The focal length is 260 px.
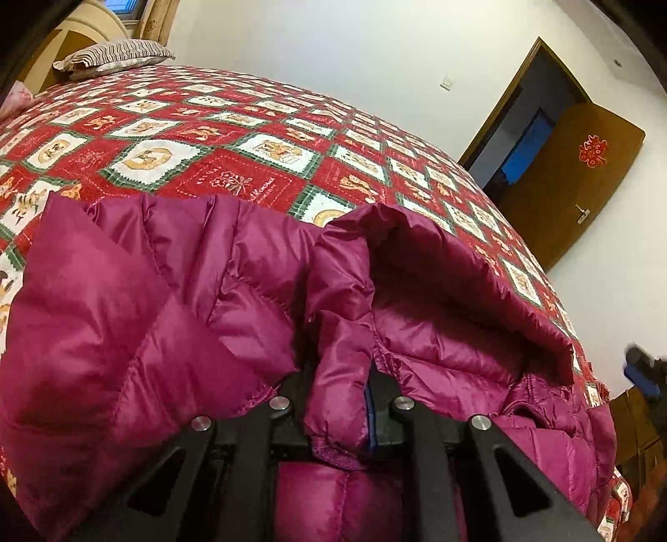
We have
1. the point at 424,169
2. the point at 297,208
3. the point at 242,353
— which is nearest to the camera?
the point at 242,353

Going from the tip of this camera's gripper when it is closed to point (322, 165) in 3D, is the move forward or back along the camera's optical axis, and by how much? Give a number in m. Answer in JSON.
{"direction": "forward", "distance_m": 0.128}

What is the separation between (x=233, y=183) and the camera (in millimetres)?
175

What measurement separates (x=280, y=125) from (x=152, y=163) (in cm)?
22.0

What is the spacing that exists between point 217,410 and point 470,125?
222.4 cm

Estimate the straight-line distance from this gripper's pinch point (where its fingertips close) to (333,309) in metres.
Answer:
0.041

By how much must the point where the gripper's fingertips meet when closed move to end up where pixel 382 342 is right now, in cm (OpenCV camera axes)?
(2.4, -0.6, 0.0)

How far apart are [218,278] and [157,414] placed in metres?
0.058

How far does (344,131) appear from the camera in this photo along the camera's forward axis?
17.16 inches

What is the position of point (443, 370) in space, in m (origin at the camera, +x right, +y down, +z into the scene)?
(0.061, 0.048, 0.131)

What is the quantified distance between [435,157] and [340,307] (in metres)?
0.770

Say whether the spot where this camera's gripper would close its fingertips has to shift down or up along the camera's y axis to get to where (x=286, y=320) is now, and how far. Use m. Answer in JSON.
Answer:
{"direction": "up", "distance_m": 0.020}

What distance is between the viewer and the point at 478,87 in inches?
49.72

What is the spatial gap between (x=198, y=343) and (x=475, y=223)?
0.440 metres

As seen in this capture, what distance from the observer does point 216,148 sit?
20.2 centimetres

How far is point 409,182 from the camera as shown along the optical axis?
363mm

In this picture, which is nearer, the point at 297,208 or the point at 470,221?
the point at 297,208

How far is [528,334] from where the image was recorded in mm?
135

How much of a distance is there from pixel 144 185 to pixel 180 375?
0.501ft

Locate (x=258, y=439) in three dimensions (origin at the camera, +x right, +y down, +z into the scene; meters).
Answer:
(-0.020, 0.040, 0.056)

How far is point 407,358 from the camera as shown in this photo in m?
0.130

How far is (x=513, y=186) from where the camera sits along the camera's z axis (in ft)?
6.571

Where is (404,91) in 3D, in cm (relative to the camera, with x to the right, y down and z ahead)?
(48.8, -139.5, 138.6)

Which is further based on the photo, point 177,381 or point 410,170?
point 410,170

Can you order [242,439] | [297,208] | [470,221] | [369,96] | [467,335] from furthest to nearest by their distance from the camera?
[369,96]
[470,221]
[297,208]
[467,335]
[242,439]

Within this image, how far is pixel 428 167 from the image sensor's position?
0.514 meters

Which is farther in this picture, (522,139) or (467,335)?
(522,139)
